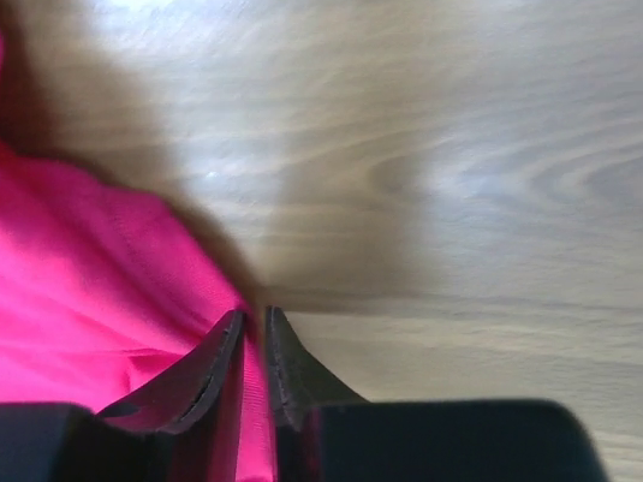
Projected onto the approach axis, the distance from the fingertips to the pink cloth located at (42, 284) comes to 0.6 cm.
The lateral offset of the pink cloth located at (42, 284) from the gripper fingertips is 6.4 cm left.
